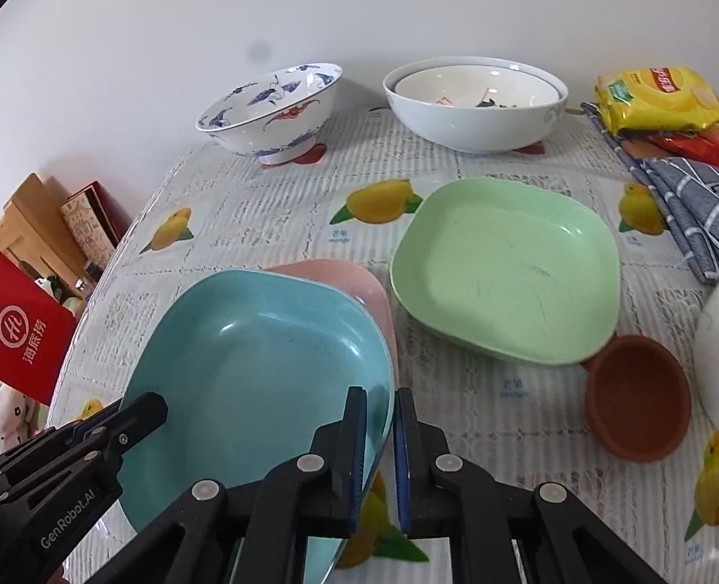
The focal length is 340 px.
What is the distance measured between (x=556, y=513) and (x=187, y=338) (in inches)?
7.30

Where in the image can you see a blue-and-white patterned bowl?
(274, 109)

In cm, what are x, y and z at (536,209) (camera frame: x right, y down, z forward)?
(13.6, -6.7, 23.1)

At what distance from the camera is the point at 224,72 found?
1.315 feet

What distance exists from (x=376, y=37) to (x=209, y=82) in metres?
0.261

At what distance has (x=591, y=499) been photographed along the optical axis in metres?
0.120

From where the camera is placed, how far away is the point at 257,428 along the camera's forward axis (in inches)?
5.91

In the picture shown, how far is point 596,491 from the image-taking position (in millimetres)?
122

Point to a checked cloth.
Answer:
[712,213]

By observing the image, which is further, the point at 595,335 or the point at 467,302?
the point at 467,302

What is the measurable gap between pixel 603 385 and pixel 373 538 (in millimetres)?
144

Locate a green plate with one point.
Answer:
(504, 268)

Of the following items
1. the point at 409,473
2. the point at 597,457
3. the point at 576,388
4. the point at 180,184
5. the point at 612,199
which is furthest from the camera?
the point at 180,184

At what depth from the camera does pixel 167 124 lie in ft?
1.542

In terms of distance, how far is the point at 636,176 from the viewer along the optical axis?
0.809 ft

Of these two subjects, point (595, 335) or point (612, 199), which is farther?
point (612, 199)

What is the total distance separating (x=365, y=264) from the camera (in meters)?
0.247

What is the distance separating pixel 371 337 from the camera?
140 mm

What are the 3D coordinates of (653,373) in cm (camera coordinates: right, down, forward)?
(16.3, 4.3, 13.0)

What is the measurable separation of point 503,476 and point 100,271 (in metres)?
0.736
